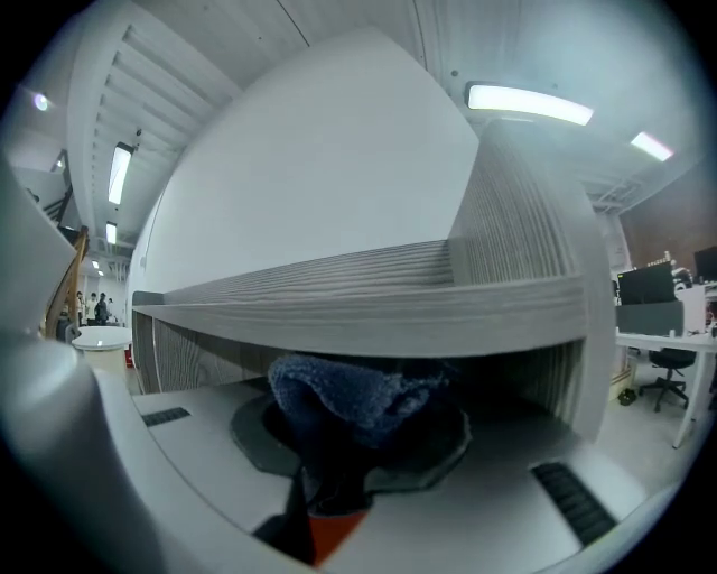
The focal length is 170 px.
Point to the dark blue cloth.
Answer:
(356, 403)

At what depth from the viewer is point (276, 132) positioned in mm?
305

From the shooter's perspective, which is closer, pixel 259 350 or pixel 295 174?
pixel 259 350

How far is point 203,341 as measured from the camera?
14.3cm

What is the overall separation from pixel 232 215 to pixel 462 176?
411 millimetres

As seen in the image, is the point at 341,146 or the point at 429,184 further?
the point at 341,146

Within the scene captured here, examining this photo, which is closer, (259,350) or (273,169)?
(259,350)

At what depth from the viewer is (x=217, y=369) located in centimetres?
15.1

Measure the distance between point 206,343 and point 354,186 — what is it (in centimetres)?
26.0

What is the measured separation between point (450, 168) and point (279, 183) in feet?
0.877

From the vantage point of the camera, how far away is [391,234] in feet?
0.592

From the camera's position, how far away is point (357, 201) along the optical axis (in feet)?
0.656

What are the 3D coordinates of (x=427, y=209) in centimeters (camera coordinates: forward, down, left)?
(17.0, -8.1, -7.9)

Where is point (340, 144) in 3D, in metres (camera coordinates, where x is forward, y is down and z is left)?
(0.226, -0.220, 0.026)

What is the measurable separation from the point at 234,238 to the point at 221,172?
0.322 meters

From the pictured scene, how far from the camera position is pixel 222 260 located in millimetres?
288

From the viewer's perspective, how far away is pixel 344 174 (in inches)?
8.39

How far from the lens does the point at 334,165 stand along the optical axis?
0.728 ft
